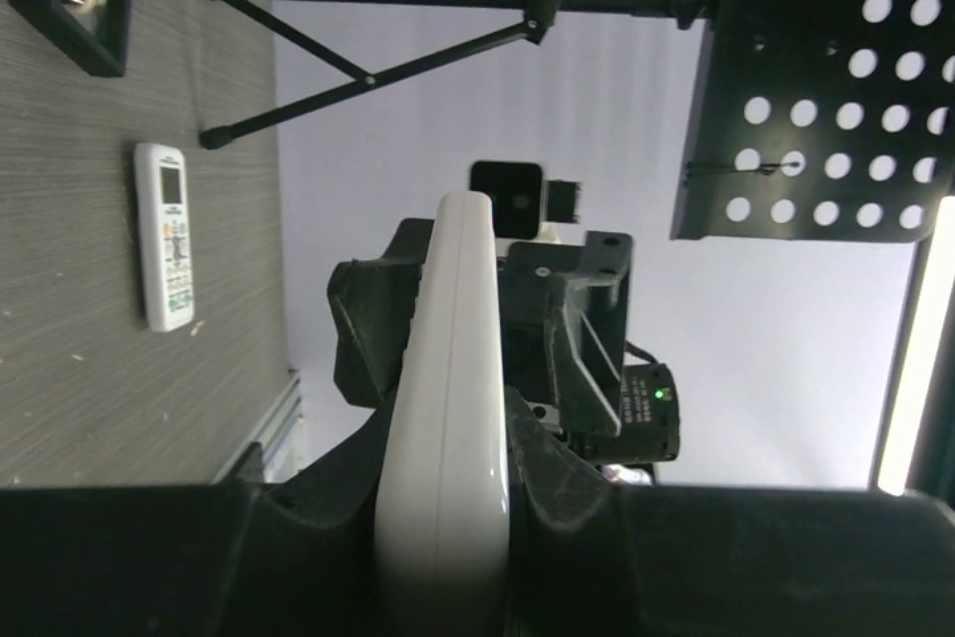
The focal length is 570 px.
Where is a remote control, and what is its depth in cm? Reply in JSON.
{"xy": [158, 159], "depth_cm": 39.5}
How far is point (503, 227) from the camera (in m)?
0.32
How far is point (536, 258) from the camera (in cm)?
28.1
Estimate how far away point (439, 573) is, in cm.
6.6
